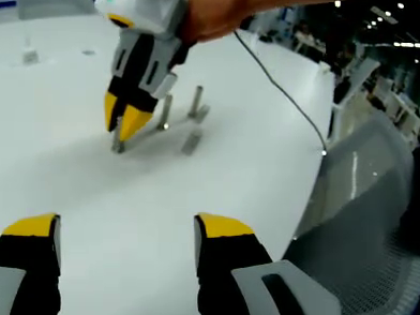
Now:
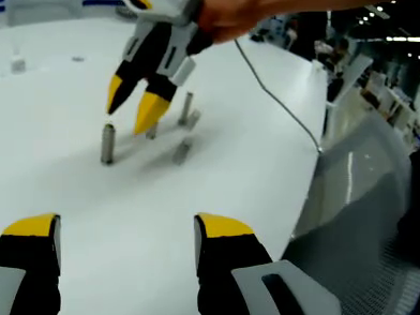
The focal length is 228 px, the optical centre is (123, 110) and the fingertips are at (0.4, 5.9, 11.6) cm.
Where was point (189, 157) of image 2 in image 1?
[198, 149]
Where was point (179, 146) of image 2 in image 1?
[188, 137]
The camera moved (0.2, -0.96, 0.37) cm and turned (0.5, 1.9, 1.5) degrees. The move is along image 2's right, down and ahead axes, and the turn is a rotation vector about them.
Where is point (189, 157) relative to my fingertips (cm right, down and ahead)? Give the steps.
Same point in image 1: (198, 149)
Lens distortion: small
Corrected for the turn = (198, 149) rotated by (-0.5, -1.9, -1.5) degrees = (191, 149)
Shift in y = 149 - 157 = -8 px, too small to triangulate
Estimated depth ≈ 31.3 cm
Right of the camera ≈ 9.5 cm
Down from the camera ≈ 6.7 cm
Offset = (right, down, depth) - fingertips = (9.5, 6.7, 31.3) - (0.4, 5.9, 11.6) = (9.1, 0.8, 19.7) cm
Between the fingers? no
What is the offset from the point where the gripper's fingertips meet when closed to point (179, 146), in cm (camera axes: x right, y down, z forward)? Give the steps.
Same point in image 1: (188, 137)
Lens distortion: small
Corrected for the turn = (188, 137) rotated by (-0.5, -1.9, -1.5) degrees = (181, 137)
Shift in y = 137 - 146 = -9 px, too small to triangulate
Estimated depth ≈ 32.7 cm
Right of the camera ≈ 8.3 cm
Down from the camera ≈ 5.3 cm
Offset = (right, down, depth) - fingertips = (8.3, 5.3, 32.7) - (0.4, 5.9, 11.6) = (7.9, -0.6, 21.1) cm
Between the fingers? no
